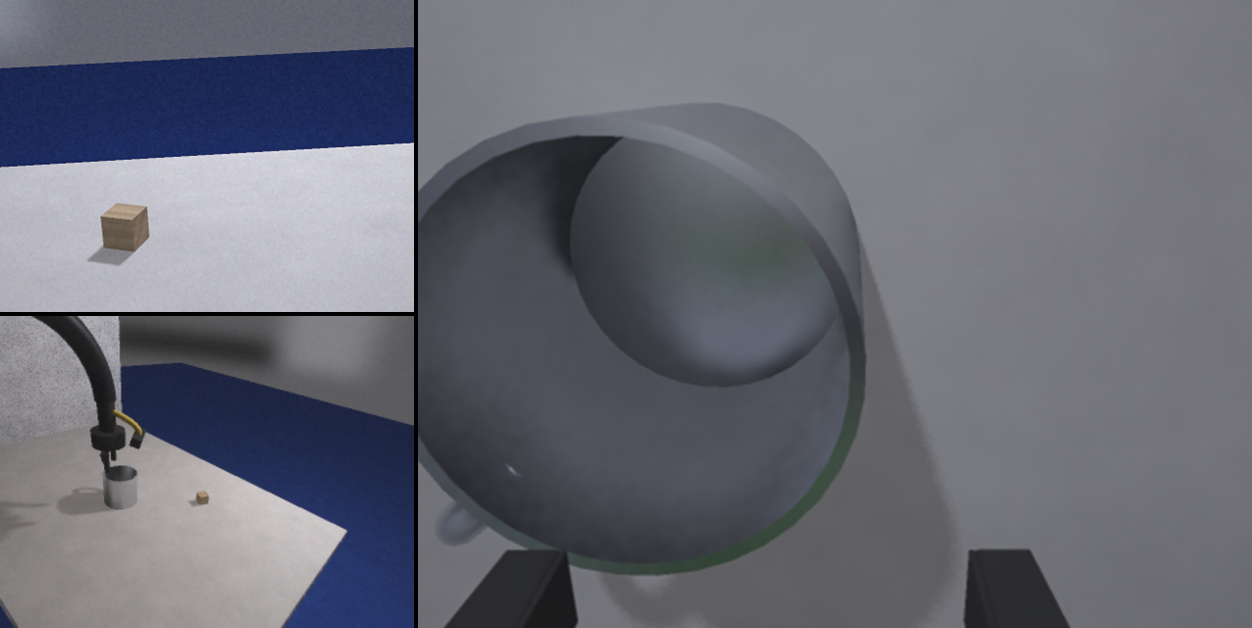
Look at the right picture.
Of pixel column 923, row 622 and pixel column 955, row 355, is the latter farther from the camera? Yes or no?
No.
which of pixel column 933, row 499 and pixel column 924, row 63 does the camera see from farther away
Pixel column 933, row 499.
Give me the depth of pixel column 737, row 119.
158 mm.
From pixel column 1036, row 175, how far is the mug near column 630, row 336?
134 mm.
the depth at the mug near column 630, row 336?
213 mm.
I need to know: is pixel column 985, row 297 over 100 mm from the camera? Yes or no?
Yes.
